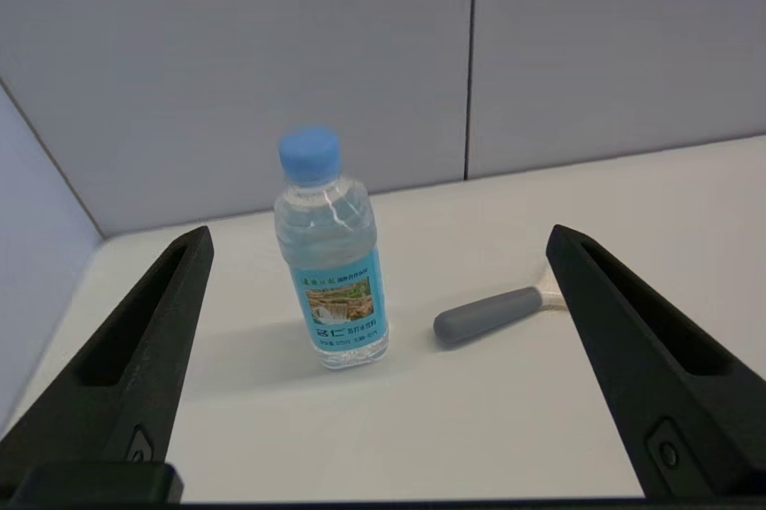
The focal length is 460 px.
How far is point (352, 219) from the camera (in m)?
0.257
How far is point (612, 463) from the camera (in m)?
0.269
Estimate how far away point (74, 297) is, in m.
0.444
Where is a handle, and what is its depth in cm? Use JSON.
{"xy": [491, 312], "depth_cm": 33.9}
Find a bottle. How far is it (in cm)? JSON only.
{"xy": [324, 211], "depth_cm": 25.2}
